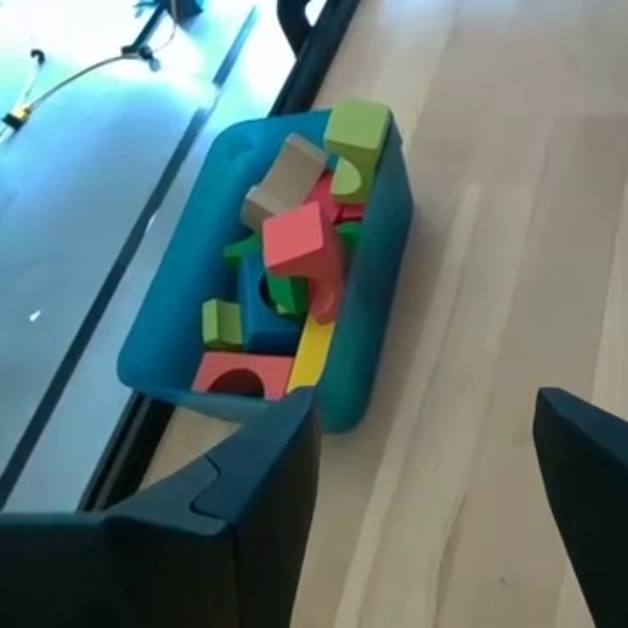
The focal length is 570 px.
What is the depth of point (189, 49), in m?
2.42
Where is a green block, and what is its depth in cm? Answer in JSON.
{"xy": [220, 313], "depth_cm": 33.9}
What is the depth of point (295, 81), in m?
0.46
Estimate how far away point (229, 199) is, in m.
0.37
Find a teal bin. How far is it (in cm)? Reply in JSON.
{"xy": [161, 351], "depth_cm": 31.9}
